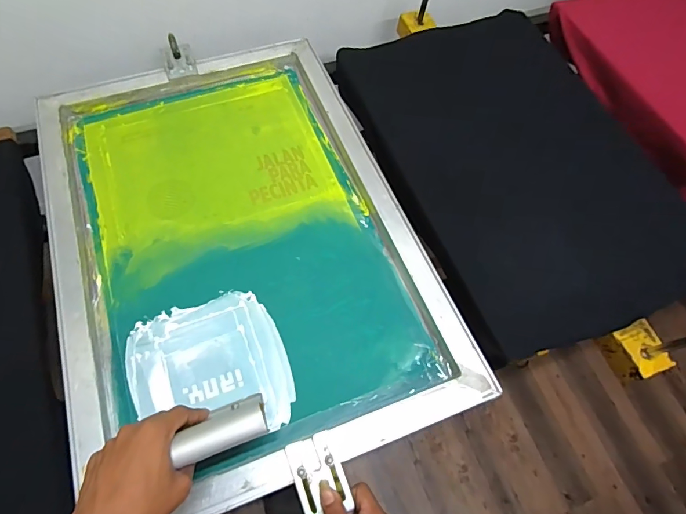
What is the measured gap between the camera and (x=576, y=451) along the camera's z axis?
52.27 inches

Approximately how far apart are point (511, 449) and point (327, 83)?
3.956ft

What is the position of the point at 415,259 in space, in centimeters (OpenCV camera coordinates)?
(9.5, 0.4, 55.5)

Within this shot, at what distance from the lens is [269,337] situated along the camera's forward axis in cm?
51.4

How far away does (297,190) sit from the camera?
623 mm

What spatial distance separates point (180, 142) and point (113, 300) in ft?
0.905

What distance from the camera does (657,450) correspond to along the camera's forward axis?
1339 millimetres

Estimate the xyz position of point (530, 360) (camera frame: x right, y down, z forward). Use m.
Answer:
(0.618, 0.344, 1.392)

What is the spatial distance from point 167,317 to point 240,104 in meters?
0.390

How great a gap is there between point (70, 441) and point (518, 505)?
1293mm

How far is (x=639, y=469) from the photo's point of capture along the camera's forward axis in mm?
1335

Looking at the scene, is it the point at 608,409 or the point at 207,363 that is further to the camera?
the point at 608,409

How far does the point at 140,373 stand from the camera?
1.566 feet

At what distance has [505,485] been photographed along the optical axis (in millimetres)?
1273

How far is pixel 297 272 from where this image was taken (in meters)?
0.559

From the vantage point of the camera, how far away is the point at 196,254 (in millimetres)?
558

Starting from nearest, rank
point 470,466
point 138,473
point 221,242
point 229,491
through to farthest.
point 138,473, point 229,491, point 221,242, point 470,466

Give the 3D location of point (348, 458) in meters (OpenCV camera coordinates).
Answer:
(0.005, 0.217, 0.438)

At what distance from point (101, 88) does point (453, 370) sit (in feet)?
2.274

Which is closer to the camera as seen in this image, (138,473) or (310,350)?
(138,473)

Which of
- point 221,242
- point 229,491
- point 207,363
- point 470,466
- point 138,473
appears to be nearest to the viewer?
point 138,473

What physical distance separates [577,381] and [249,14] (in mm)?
1457

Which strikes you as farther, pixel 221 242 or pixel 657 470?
pixel 657 470
